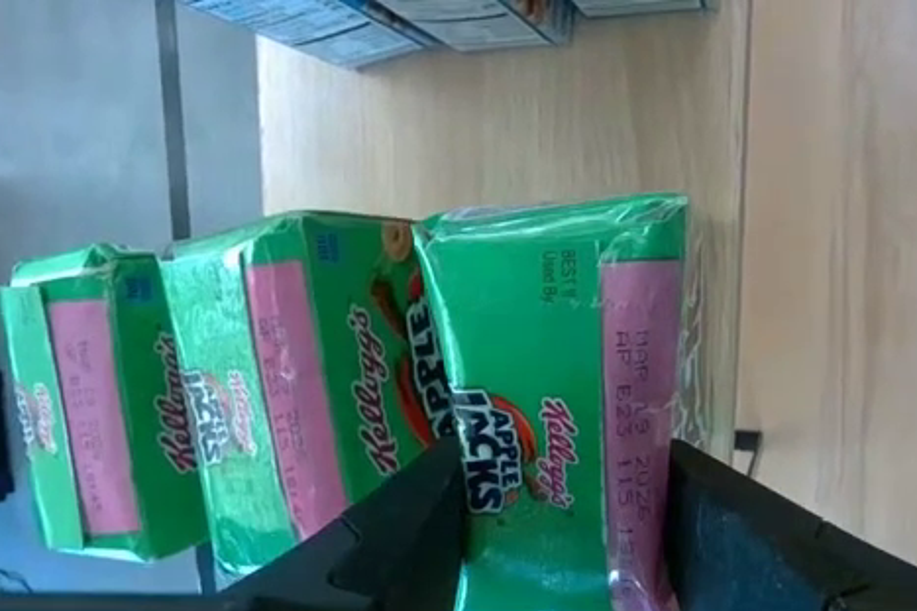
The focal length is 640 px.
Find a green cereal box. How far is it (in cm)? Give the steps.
Pixel: (95, 362)
Edge pixels: (73, 251), (128, 559)
Size in pixels = √((128 − 73)² + (559 − 251)²) = 313 px
Physical size ≈ 7.3 cm
Depth = focal length × physical size / size in pixels = 640 × 7.3 / 313 = 14.9 cm
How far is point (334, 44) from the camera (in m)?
0.218
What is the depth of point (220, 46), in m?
1.600
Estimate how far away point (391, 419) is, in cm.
13.5
